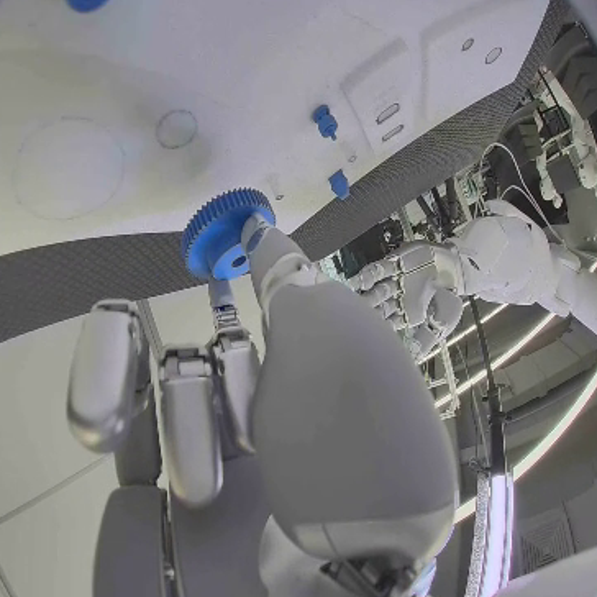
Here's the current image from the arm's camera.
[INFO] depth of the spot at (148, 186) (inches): 4.7
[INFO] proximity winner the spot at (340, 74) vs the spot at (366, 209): spot at (340, 74)
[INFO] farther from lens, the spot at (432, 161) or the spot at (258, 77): spot at (432, 161)
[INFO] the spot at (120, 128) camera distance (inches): 2.9
